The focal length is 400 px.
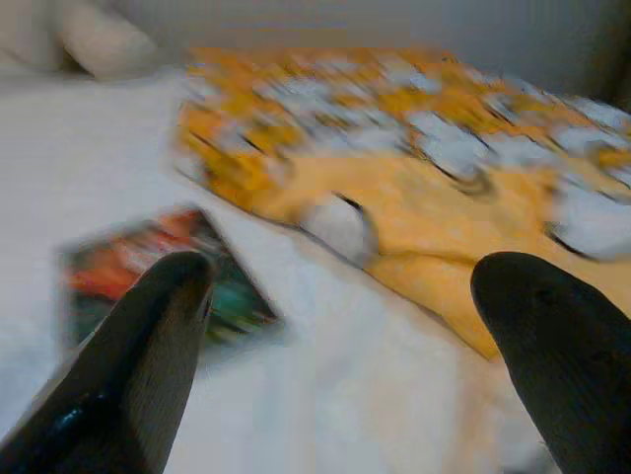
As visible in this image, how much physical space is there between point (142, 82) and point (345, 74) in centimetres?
48.3

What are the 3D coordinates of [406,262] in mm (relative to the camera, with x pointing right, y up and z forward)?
(74, -22, 319)

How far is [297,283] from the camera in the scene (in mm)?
339

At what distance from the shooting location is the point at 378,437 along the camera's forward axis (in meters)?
0.232

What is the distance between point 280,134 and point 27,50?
2.402 ft

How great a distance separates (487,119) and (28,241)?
0.686m

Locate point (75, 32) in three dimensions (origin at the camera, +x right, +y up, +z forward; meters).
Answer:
(-0.549, 0.466, 0.911)

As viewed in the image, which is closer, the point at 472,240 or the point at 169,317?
the point at 169,317

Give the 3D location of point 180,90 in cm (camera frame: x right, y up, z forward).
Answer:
(-28.9, 31.3, 86.2)

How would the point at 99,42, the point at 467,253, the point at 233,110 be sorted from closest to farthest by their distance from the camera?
the point at 467,253 < the point at 233,110 < the point at 99,42

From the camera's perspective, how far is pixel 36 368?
26.2cm

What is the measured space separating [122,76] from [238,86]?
310 millimetres

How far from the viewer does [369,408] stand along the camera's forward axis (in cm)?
24.8

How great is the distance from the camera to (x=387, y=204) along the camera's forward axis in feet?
1.167

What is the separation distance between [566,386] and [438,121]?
2.176ft

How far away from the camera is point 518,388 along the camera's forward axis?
88 millimetres

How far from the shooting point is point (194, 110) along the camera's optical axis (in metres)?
0.722

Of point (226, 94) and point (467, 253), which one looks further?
point (226, 94)

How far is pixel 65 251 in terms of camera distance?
37.4cm

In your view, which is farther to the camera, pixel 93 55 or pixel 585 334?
pixel 93 55

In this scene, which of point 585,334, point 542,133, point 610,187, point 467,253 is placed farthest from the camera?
point 542,133

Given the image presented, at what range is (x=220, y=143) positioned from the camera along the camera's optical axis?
576mm
